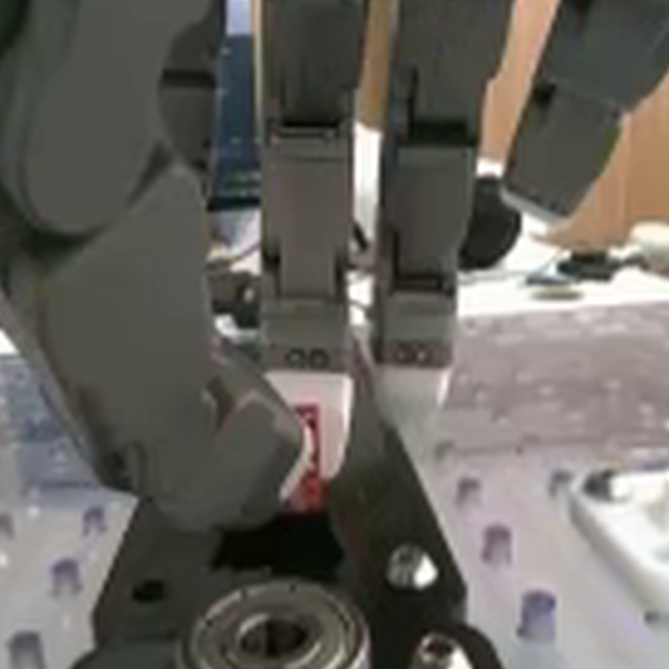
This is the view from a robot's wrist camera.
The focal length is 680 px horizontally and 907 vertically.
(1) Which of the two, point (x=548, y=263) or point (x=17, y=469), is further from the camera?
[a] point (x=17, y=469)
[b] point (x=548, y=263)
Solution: [b] point (x=548, y=263)
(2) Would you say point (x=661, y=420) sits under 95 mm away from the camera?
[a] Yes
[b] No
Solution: [b] No
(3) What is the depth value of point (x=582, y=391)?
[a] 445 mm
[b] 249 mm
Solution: [b] 249 mm
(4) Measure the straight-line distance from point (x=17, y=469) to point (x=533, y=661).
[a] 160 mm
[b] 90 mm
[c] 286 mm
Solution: [a] 160 mm
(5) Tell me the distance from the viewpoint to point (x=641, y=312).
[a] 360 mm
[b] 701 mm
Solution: [a] 360 mm
